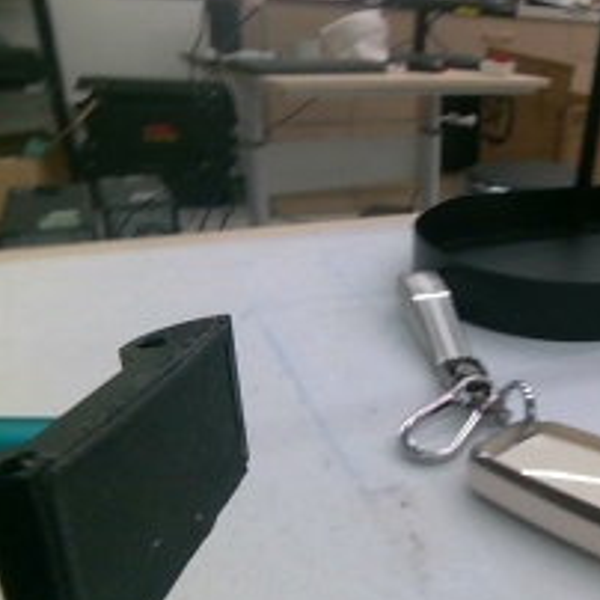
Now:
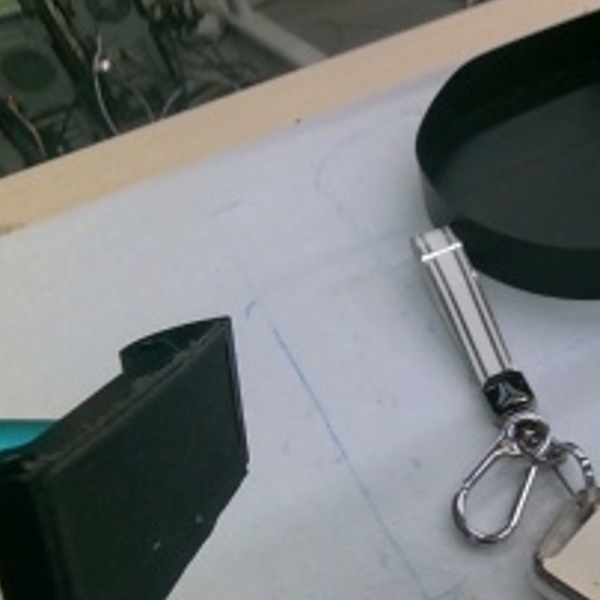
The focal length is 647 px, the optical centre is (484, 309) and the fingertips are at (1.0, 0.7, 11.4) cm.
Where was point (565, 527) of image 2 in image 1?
[505, 442]
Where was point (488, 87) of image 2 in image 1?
[478, 226]
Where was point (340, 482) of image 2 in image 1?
[297, 415]
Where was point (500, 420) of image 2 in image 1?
[454, 383]
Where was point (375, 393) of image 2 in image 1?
[345, 369]
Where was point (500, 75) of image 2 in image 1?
[488, 219]
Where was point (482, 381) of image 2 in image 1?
[442, 362]
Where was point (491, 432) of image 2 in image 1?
[444, 398]
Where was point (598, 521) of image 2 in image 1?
[535, 442]
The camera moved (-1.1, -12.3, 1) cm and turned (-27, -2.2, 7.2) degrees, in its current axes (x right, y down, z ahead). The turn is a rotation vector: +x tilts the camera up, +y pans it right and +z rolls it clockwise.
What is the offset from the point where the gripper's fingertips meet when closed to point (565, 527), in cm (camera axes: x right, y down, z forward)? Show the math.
Same point in image 1: (505, 442)
Lens distortion: small
With the camera's turn undone = (505, 442) rotated by (27, 2.2, -7.2) degrees = (528, 126)
Parallax in y = 126 - 527 = -401 px
Pixels from centre = 126 - 309 = -183 px
Depth = (focal length * move down - pixels from centre * move ahead) / parallax = (647 * (-12.3) - (-183) * 1) / (-401) = (-7958.1 - (-183)) / (-401) = -7775.1 / (-401) = 19.4 cm
Right of the camera = (x - centre x) * depth / focal length = (565 - 484) * 19.4 / 647 = 2.4 cm
Down from the camera = (y - centre y) * depth / focal length = (527 - 309) * 19.4 / 647 = 6.5 cm
From the fingertips = (right, down, depth) - fingertips = (2.4, 6.5, 19.4) - (1.0, 0.7, 11.4) = (1.4, 5.8, 8.0) cm
Between the fingers? no
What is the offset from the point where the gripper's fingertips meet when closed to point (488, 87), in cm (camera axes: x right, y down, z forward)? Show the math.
Same point in image 1: (478, 226)
Lens distortion: small
With the camera's turn undone = (478, 226) rotated by (27, 2.2, -7.2) degrees = (470, -131)
Parallax in y = -131 - 87 = -218 px
Pixels from centre = -131 - 309 = -440 px
Depth = (focal length * move down - pixels from centre * move ahead) / parallax = (647 * (-12.3) - (-440) * 1) / (-218) = (-7958.1 - (-440)) / (-218) = -7518.1 / (-218) = 34.5 cm
Right of the camera = (x - centre x) * depth / focal length = (488 - 484) * 34.5 / 647 = 0.2 cm
Down from the camera = (y - centre y) * depth / focal length = (87 - 309) * 34.5 / 647 = -11.8 cm
From the fingertips = (right, down, depth) - fingertips = (0.2, -11.8, 34.5) - (1.0, 0.7, 11.4) = (-0.8, -12.5, 23.1) cm
Between the fingers? no
